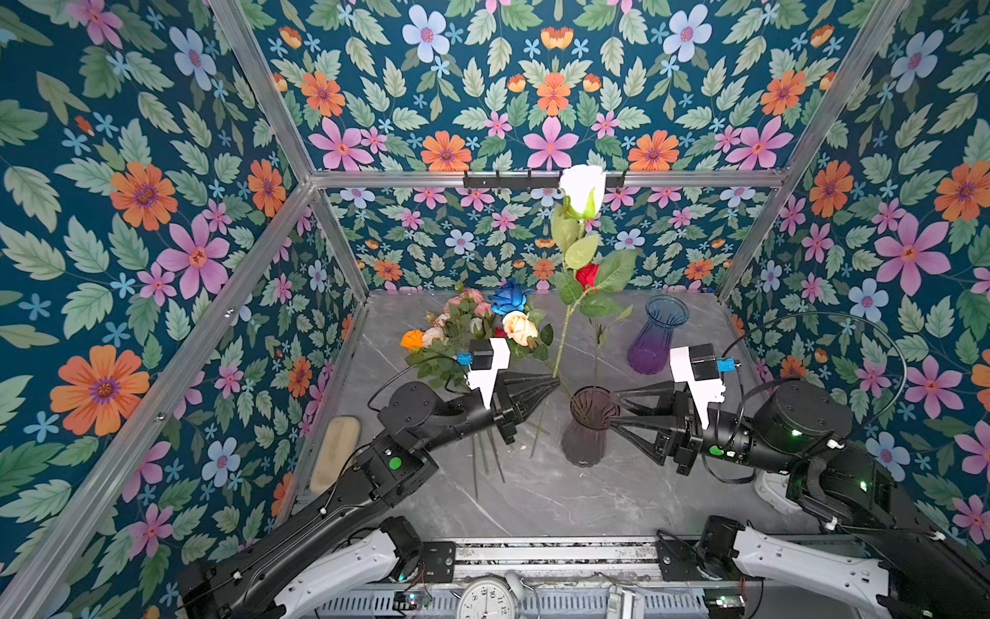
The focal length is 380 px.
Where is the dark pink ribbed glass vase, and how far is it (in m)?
(594, 407), 0.778 m
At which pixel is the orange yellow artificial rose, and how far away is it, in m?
(413, 340), 1.050 m
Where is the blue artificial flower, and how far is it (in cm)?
(511, 297), 61.1 cm
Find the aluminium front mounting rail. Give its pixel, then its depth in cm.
(543, 552), 78.1 cm
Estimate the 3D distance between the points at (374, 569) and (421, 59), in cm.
93.2
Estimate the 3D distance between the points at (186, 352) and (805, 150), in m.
1.308
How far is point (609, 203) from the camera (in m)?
1.023
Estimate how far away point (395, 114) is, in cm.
83.6
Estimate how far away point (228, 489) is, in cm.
72.5
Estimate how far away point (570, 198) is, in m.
0.415
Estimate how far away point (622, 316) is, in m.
0.681
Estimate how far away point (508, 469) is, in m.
0.876
